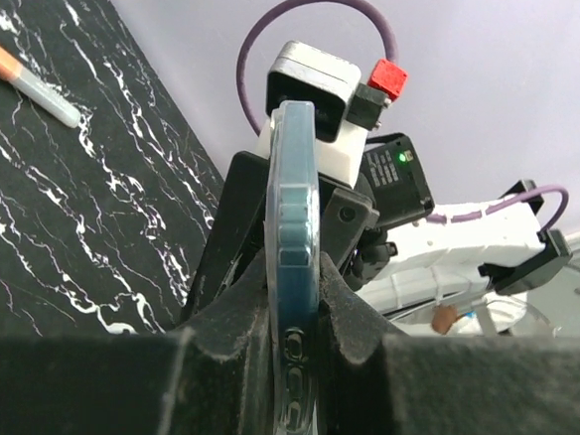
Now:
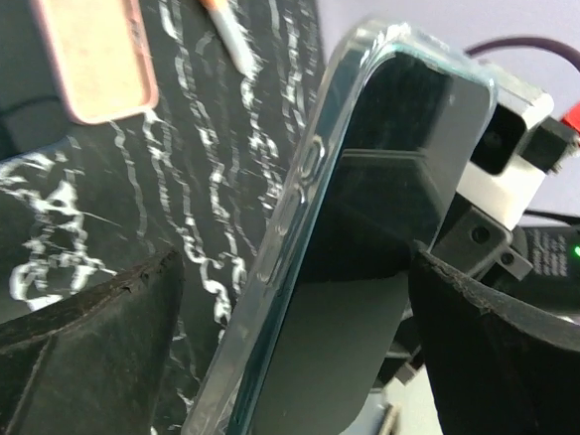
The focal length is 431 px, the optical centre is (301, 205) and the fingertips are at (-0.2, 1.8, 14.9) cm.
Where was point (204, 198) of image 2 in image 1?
[74, 251]
